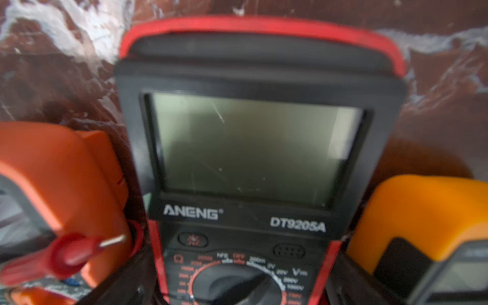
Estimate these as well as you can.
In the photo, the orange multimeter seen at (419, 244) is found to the right of the gripper.
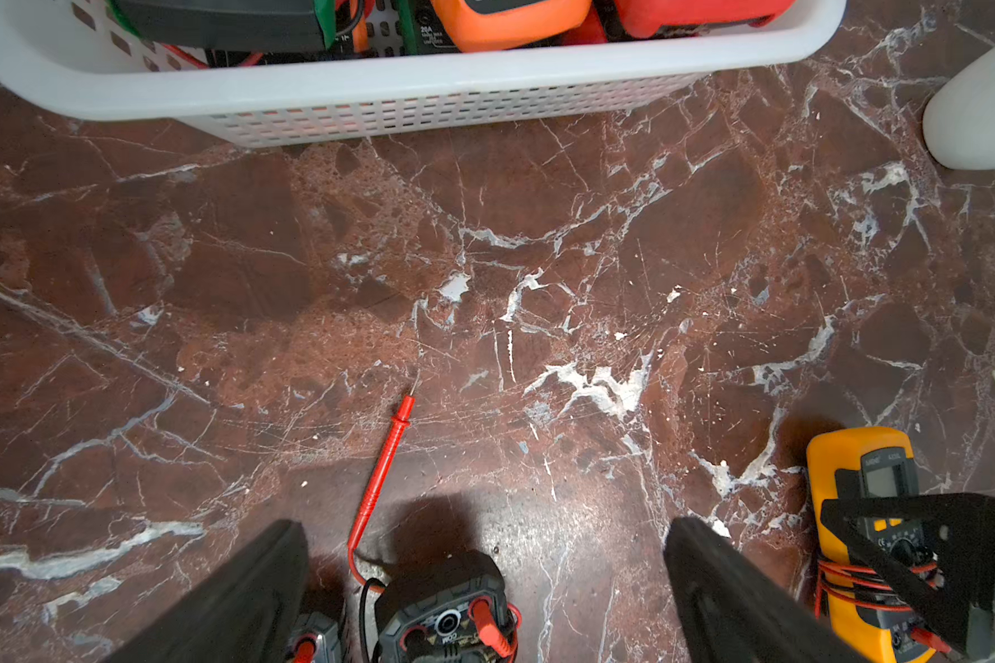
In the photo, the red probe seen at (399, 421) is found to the left of the gripper.
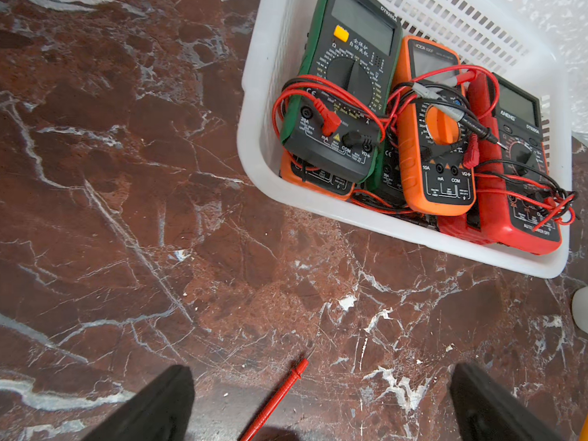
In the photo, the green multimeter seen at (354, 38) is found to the right of the gripper.
